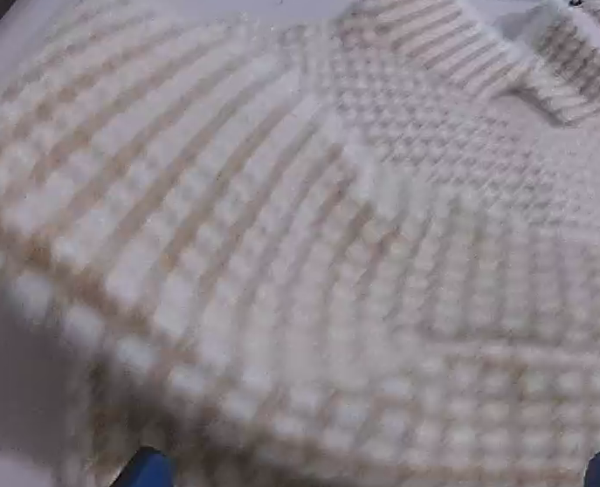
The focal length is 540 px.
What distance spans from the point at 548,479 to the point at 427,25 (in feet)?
1.024

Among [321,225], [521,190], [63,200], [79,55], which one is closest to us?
[63,200]

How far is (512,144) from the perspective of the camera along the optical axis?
0.309 metres

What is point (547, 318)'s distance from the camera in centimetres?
19.2

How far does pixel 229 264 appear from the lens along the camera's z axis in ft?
0.533

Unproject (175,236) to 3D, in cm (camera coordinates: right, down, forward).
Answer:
(-3.5, -0.2, 15.0)

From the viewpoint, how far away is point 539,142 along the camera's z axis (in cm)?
32.1

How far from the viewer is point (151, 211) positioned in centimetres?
14.8

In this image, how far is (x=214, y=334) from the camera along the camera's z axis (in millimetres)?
143

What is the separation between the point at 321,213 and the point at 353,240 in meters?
0.017

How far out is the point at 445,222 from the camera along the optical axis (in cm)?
23.6

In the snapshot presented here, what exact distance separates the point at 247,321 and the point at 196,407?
3.3 centimetres

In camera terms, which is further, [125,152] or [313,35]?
[313,35]

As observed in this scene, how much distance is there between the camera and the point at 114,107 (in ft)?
0.514

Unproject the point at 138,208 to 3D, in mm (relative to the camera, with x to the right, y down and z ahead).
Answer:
(-45, -10, 144)

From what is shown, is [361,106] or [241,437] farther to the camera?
[361,106]

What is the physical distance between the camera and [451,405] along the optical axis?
15.4 centimetres

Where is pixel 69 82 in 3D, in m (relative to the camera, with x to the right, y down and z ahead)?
(-0.072, -0.051, 0.151)

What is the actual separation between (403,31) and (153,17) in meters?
0.205

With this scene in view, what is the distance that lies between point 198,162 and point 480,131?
0.205m

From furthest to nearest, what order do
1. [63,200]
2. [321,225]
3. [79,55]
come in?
[321,225] → [79,55] → [63,200]

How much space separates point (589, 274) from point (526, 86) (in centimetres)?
21.1

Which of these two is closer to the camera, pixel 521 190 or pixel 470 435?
pixel 470 435
